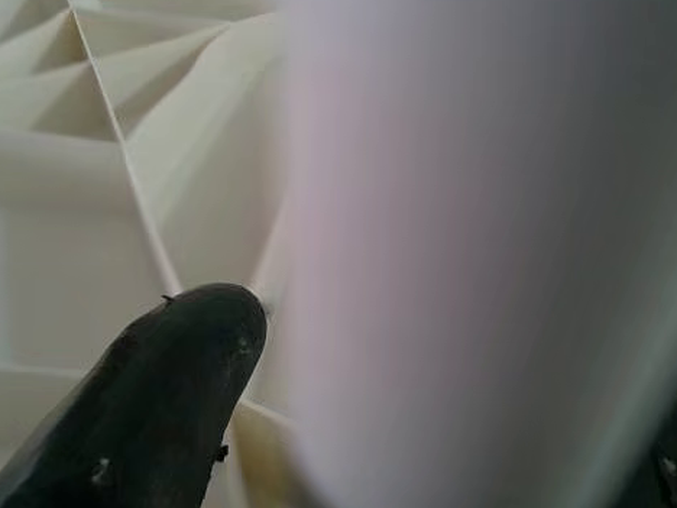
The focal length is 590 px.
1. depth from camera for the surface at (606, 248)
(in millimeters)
approximately 56mm
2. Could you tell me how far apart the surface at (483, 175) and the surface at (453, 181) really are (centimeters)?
approximately 0.3cm
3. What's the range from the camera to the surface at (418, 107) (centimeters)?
approximately 5.7cm
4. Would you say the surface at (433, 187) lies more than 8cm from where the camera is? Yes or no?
no
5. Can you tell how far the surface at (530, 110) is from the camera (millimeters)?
approximately 51mm
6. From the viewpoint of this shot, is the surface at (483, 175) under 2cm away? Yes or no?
no
